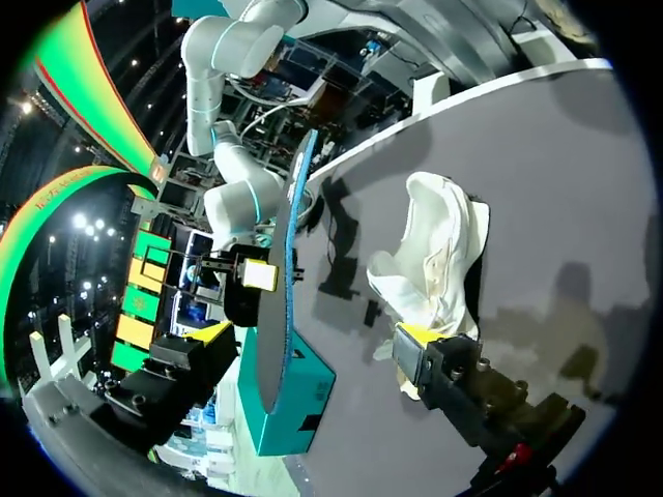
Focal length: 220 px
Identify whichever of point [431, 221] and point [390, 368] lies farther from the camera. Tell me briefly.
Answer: That's point [390, 368].
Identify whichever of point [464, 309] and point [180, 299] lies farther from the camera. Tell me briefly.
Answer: That's point [180, 299].
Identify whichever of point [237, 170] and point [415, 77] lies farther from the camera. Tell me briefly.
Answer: That's point [415, 77].
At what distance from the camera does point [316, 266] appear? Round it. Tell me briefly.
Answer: Maybe 68 centimetres.
